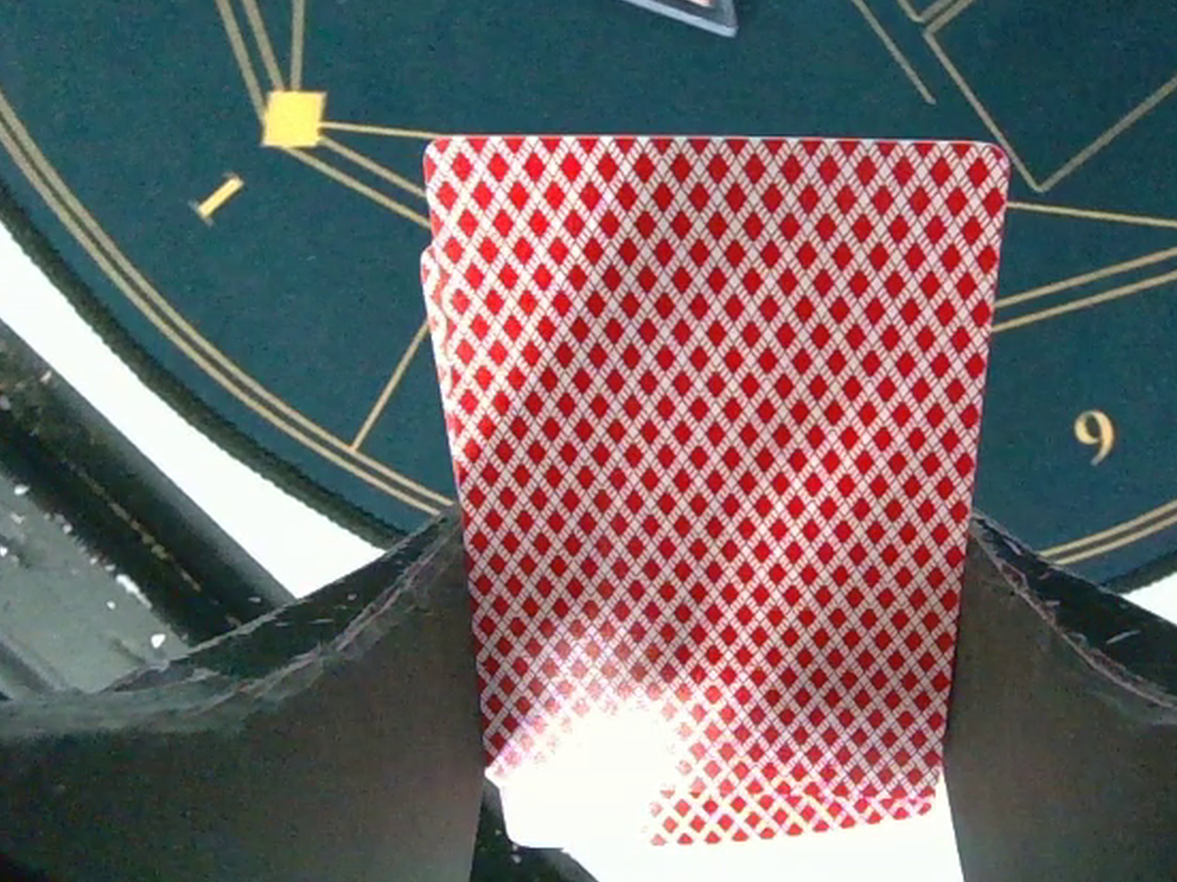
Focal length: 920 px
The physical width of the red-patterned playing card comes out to 2.5 in.
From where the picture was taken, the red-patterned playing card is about 4.1 in away.
